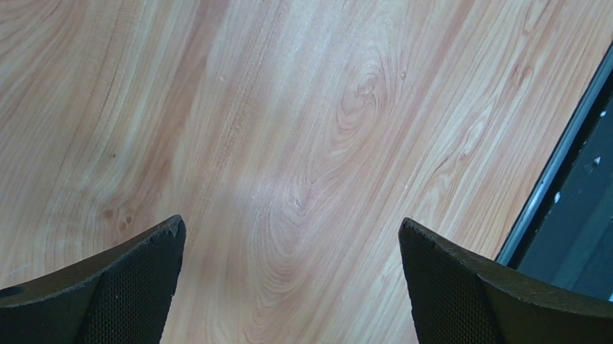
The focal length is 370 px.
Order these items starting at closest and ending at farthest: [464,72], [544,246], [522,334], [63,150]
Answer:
[522,334] < [63,150] < [464,72] < [544,246]

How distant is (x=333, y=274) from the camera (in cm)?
25.8

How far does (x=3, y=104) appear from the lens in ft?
0.584

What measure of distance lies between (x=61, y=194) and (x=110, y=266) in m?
0.136

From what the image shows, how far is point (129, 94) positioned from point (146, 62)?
0.75 inches

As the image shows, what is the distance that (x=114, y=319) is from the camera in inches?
3.49

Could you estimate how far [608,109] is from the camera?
0.965 feet

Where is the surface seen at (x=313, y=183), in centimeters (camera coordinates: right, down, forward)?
(0.4, 0.7, 23.7)

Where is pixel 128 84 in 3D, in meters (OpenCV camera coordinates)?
(-0.095, -0.046, 0.193)

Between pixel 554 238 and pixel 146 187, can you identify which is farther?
pixel 554 238

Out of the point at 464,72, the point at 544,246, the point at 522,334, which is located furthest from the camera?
the point at 544,246

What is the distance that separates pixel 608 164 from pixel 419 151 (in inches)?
6.96

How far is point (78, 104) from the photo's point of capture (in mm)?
188

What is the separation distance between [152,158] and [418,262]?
0.153 metres

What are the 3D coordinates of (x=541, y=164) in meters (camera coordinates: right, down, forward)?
(0.181, -0.006, 0.290)

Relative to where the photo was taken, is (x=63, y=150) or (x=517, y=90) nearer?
(x=63, y=150)

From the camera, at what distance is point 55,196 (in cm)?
19.4

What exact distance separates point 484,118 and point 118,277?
0.829 ft

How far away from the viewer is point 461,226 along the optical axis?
0.281 m

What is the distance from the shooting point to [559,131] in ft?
0.942

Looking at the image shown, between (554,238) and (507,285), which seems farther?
(554,238)

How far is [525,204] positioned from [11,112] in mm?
347

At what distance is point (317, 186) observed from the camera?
23.8 cm
